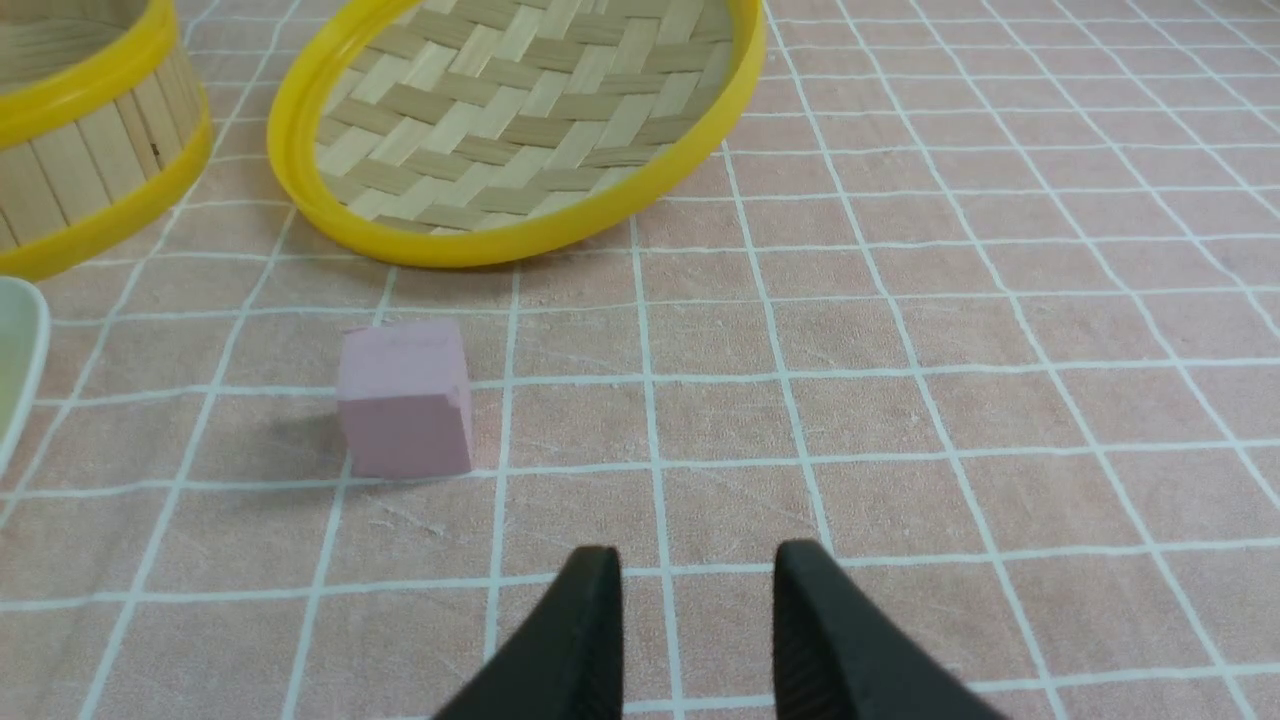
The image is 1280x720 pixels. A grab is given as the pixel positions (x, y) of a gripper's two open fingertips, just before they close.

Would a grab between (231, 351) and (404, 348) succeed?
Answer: No

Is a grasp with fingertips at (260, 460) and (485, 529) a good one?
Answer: No

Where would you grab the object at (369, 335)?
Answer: [[321, 426], [508, 412]]

